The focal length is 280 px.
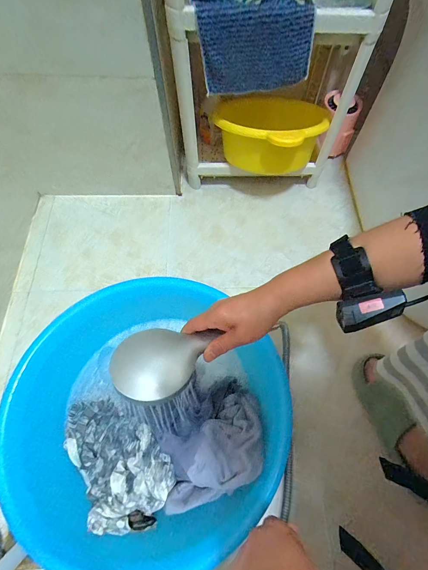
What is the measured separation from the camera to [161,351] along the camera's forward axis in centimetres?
34.0

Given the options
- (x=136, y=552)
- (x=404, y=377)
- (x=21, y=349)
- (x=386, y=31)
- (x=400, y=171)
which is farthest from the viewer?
(x=400, y=171)

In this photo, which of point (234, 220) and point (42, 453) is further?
point (234, 220)

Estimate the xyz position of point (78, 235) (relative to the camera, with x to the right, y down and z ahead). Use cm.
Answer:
(-32.7, -11.6, 70.6)

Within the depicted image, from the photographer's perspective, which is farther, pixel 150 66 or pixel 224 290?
pixel 224 290

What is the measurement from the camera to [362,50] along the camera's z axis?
0.52 meters

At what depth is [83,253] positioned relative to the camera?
27.10 inches

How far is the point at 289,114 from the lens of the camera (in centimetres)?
70.8

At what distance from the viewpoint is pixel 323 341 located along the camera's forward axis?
22.50 inches

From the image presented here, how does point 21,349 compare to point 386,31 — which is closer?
point 386,31

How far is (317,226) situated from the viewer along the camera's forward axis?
0.73 meters

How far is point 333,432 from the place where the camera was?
19.42 inches

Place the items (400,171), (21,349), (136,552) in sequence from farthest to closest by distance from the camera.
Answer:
1. (400,171)
2. (21,349)
3. (136,552)

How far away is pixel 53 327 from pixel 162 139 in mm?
445

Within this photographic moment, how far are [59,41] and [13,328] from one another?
51.9 centimetres

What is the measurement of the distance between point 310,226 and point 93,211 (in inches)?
22.12

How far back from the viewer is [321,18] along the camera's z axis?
45.2 centimetres

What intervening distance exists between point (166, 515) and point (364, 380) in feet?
1.33

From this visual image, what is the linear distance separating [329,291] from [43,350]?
1.462 feet

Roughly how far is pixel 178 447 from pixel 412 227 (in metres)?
0.41

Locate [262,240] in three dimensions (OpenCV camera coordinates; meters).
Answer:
(0.128, -0.112, 0.717)

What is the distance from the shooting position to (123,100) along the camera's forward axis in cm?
54.2

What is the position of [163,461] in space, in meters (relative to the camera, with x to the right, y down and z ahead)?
(-0.074, 0.266, 0.406)
